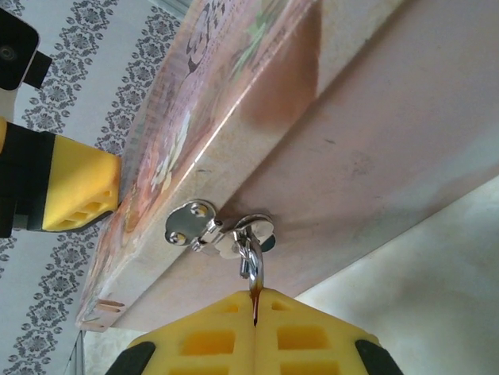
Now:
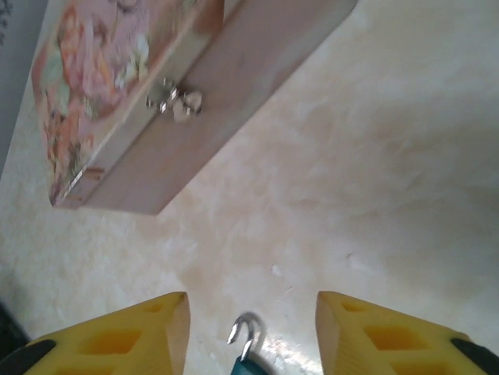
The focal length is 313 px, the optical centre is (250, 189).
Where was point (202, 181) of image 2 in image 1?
hidden
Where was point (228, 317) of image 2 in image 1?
out of view
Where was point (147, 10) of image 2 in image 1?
[197, 71]
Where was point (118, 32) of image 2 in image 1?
[169, 108]
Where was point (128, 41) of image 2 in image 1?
[173, 117]
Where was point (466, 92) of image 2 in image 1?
out of view
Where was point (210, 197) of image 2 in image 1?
hidden
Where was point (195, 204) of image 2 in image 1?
hidden
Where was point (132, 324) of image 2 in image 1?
on the gripper
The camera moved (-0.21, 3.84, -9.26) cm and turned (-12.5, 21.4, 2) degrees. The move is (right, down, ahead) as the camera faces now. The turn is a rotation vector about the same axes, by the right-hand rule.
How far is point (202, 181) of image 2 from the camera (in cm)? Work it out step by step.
Match in image 1: hidden, so can't triangulate
Estimated depth ≈ 25.5 cm
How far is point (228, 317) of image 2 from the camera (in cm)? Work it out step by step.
Match in image 1: out of view, so can't triangulate
Estimated depth ≈ 21.7 cm
